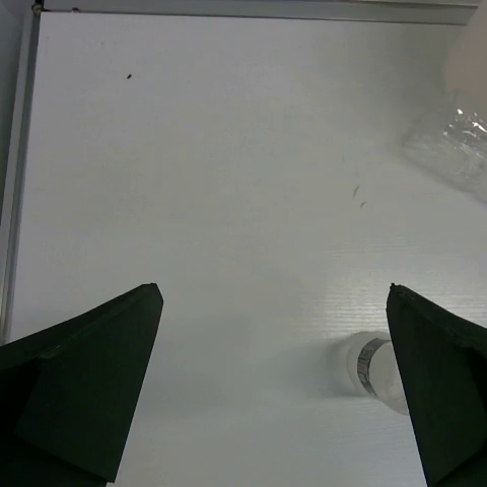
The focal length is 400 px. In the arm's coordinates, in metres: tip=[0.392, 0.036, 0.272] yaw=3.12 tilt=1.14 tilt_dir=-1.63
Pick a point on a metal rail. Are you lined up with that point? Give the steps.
Metal rail: pixel (15, 183)
Spot straight below the gripper: (263, 331)
Error right in the picture ≈ -0.259 m
Error up in the picture ≈ 0.152 m
Picture right, in the arm's axes = (cos(yaw), sin(yaw)) = (cos(3.12), sin(3.12)) = (-1.000, 0.022)
Picture up, in the arm's axes = (-sin(yaw), cos(yaw)) = (-0.022, -1.000)
Move = error right * picture right + error up * picture up = -0.259 * (-1.000, 0.022) + 0.152 * (-0.022, -1.000) = (0.256, -0.158) m
Goal = tip + move = (0.392, 0.036) + (0.256, -0.158) = (0.648, -0.122) m
Length of the move = sqrt(0.256^2 + (-0.158)^2) = 0.301 m
Lined up (within 0.02 m)? 0.301 >= 0.02, so no
